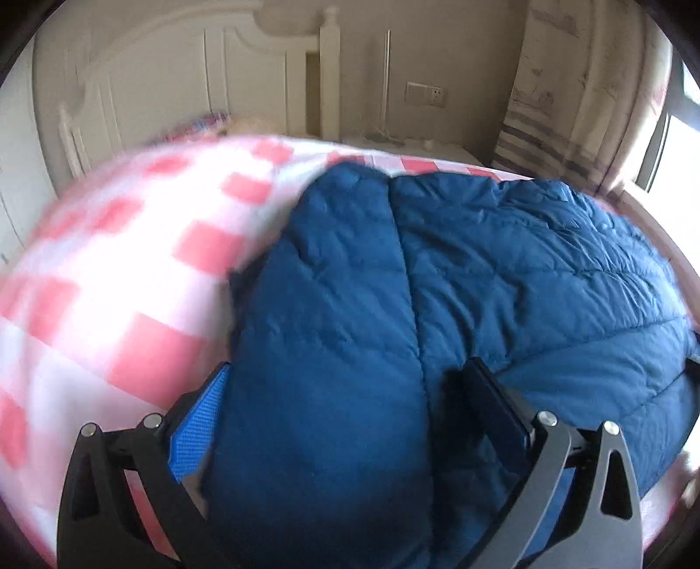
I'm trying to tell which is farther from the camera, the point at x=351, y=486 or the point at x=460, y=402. the point at x=460, y=402
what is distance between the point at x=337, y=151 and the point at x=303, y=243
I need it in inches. 12.5 inches
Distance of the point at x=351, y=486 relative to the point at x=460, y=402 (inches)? 2.2 inches
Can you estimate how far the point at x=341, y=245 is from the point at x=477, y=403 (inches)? 4.2 inches
